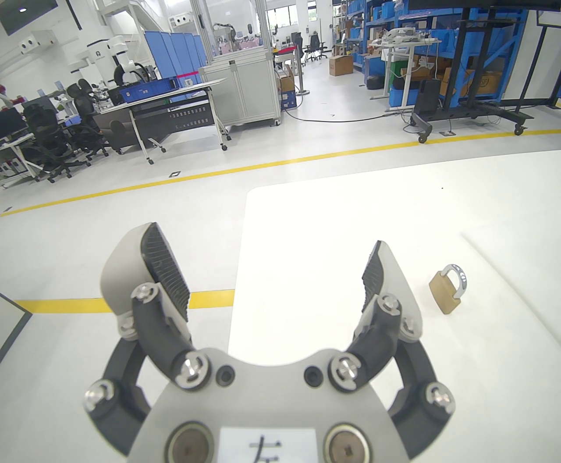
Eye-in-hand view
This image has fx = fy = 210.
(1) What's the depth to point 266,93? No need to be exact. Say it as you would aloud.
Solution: Two hundred ninety-three centimetres
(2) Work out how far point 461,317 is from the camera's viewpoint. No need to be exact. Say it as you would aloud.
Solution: Twenty-five centimetres
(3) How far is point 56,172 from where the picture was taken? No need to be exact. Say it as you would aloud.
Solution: Three hundred thirty-eight centimetres
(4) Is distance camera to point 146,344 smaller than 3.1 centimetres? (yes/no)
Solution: No
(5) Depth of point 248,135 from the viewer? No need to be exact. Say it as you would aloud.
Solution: Three hundred five centimetres
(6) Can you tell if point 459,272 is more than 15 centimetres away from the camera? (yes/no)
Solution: Yes
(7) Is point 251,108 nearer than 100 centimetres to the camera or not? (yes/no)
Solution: No
